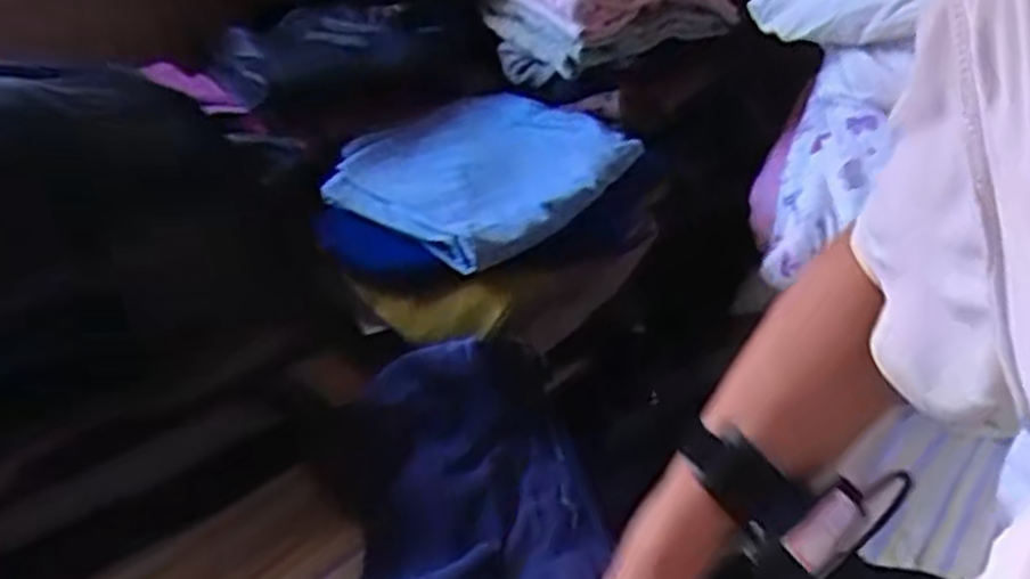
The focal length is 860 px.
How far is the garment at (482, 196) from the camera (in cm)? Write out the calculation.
Opposite edges: (323, 196), (642, 144)
Physical span ≈ 33.5 cm
Span in the image = √((642 − 323)² + (196 − 144)²) = 323 px
Distance = focal length × physical span / span in the image = 860 × 33.5 / 323 = 89.2 cm
